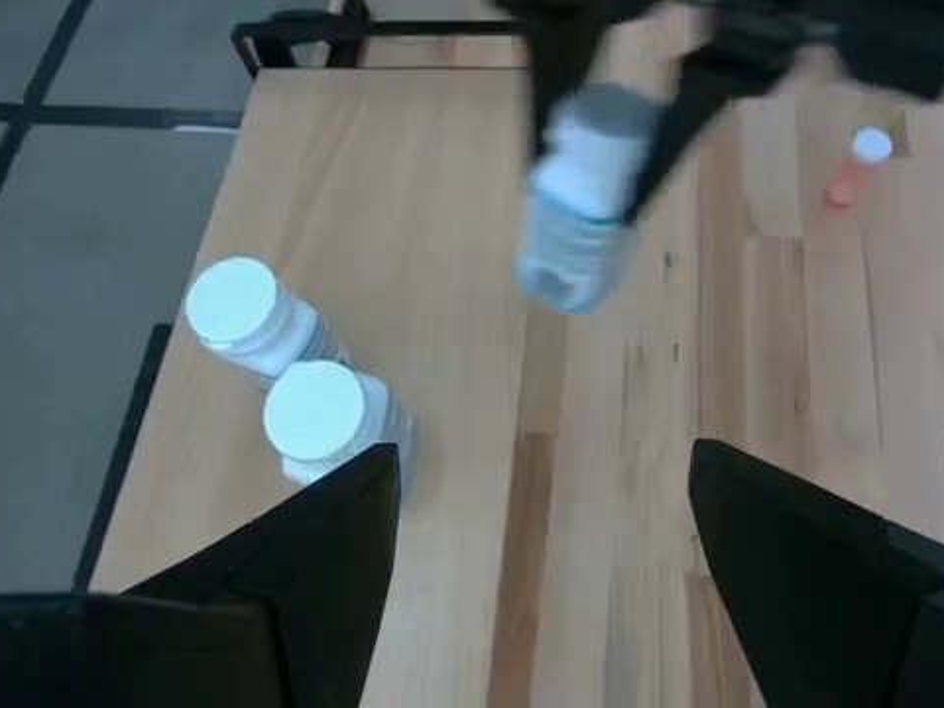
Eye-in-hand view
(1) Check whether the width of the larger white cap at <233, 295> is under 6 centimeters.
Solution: Yes.
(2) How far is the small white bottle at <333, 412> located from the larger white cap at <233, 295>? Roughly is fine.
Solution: 7 centimeters.
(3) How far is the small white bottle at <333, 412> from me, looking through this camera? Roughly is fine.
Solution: 23 centimeters.
